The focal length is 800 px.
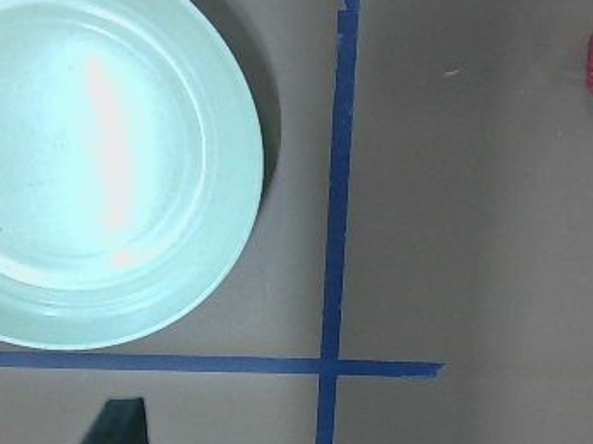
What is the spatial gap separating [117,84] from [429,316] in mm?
199

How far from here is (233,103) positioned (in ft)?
1.221

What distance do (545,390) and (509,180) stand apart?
0.417 ft

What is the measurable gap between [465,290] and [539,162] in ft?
0.256

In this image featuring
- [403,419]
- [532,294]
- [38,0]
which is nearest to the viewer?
[38,0]

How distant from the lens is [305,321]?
43.1 cm

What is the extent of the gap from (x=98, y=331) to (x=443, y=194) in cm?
18.9

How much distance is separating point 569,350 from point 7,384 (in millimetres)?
309

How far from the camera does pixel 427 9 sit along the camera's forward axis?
0.371 meters

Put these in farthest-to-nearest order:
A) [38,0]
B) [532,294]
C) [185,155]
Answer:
[532,294] > [185,155] > [38,0]

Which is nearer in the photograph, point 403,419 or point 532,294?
point 532,294

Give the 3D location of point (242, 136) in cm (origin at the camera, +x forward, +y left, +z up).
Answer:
(37.7, 2.5, 4.0)

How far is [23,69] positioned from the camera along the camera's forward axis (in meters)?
0.379

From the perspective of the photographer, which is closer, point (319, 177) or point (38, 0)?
point (38, 0)

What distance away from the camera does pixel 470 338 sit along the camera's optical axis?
0.433 m

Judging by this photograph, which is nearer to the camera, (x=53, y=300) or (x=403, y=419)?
(x=53, y=300)

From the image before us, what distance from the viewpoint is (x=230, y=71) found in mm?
363

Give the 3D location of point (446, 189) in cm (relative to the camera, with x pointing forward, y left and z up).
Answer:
(40.2, -7.6, 1.6)

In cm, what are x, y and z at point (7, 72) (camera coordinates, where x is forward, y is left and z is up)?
(37.9, 13.5, 7.0)

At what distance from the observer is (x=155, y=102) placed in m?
0.383

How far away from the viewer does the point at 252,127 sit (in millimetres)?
371

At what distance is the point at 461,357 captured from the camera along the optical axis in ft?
1.435

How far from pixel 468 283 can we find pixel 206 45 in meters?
0.183
